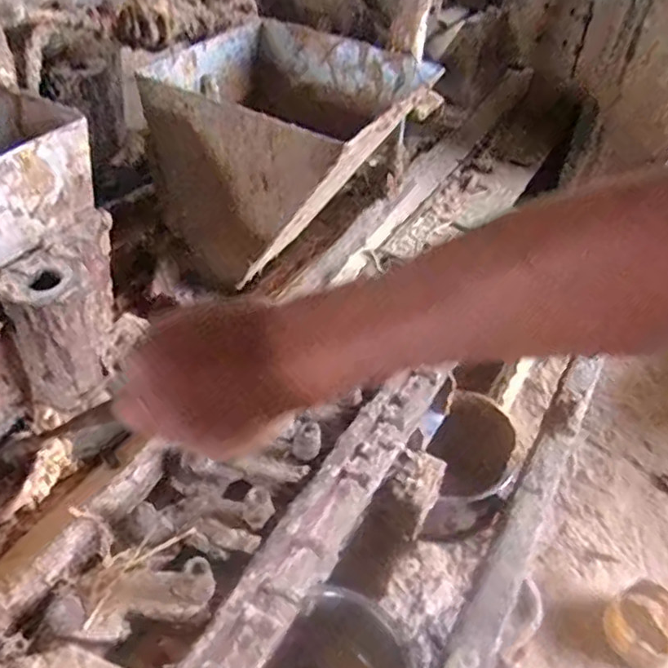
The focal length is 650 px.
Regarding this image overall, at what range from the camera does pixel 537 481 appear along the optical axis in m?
0.757

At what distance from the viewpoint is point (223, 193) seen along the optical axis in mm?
624

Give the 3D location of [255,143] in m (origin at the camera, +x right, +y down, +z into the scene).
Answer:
(-0.066, -0.163, 0.553)

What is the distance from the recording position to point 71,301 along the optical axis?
475 mm

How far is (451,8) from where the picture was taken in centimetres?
141.6

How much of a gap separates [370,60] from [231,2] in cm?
21.5

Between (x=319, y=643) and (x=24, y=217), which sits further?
(x=319, y=643)

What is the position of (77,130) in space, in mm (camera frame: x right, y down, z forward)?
(-196, -157, 504)

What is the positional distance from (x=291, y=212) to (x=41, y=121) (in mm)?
218

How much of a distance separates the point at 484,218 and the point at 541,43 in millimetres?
331

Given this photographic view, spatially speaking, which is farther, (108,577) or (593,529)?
(593,529)

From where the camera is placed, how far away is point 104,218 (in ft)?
1.788

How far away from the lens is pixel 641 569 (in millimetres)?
1589

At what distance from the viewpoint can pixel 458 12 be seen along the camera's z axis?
1.428 m

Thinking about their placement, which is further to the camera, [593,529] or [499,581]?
[593,529]

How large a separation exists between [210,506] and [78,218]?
0.254 meters

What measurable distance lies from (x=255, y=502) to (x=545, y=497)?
404mm

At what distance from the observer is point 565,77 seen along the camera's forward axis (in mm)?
982

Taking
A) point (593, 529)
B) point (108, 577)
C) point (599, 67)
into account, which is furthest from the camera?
point (593, 529)

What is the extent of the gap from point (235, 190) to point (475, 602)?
18.21 inches

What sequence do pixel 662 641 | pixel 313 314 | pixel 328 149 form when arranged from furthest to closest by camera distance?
1. pixel 662 641
2. pixel 328 149
3. pixel 313 314

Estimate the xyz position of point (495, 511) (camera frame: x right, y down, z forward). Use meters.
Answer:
(0.201, 0.221, 0.803)

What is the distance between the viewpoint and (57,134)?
49.3 cm
